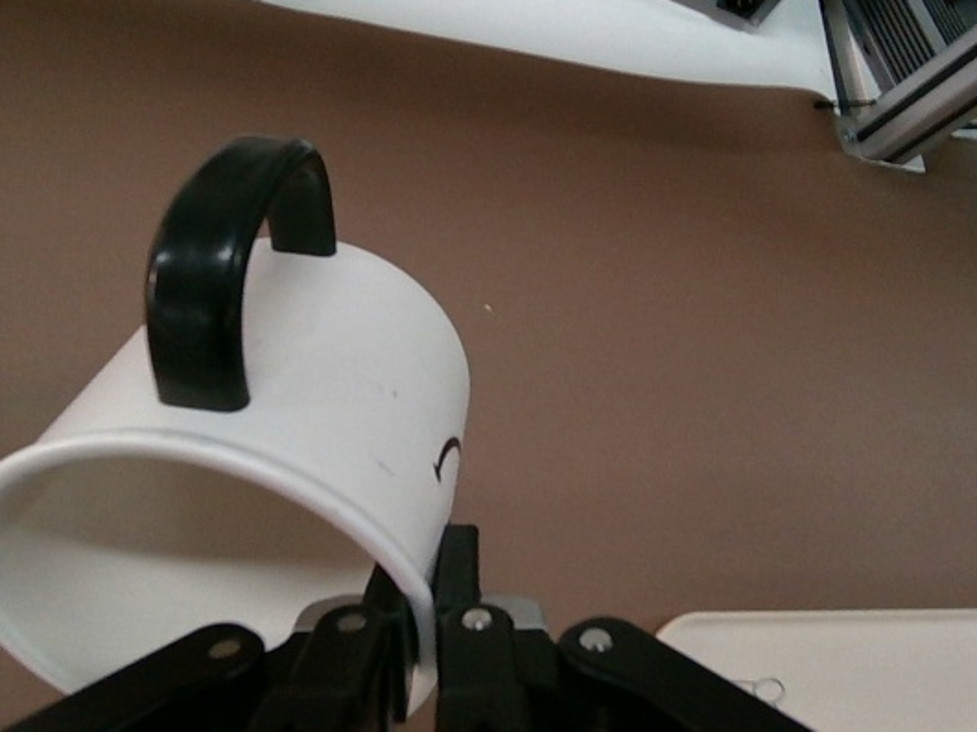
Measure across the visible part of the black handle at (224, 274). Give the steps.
Real size: about 4.9 cm
Edges: (158, 391), (302, 140)
Size in the image = sqrt((302 - 158)^2 + (391 - 140)^2) = 289 px
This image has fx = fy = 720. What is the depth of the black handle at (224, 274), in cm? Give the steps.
Depth = focal length * real size / size in the image = 720 * 4.9 / 289 = 12.2 cm
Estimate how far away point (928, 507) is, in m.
0.46
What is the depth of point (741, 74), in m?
0.57
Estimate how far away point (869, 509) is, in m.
0.45
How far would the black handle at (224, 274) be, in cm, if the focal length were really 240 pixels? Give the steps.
Depth = focal length * real size / size in the image = 240 * 4.9 / 289 = 4.1 cm
